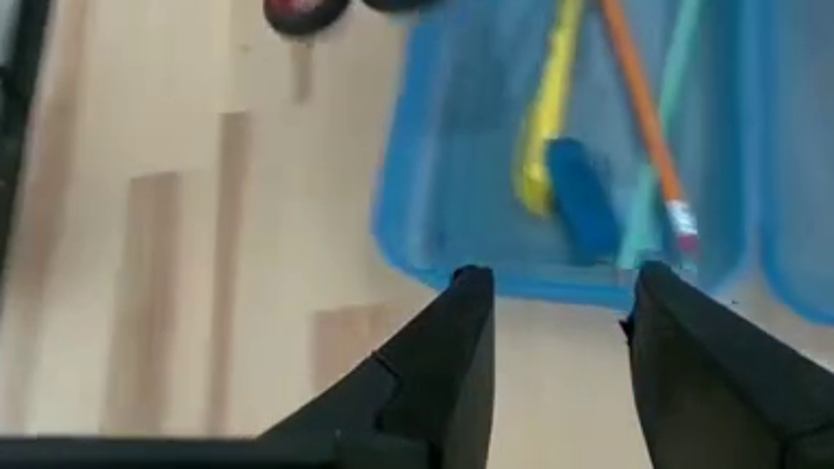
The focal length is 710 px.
the yellow marker distance along gripper axis (centimeters):
20
wrist-cam gripper alignment to the orange pencil located at (615, 20) (centimeters; positive means right and up):
[4, 1]
the teal pencil located at (641, 231) sideways distance from gripper (centimeters; positive means right):
5
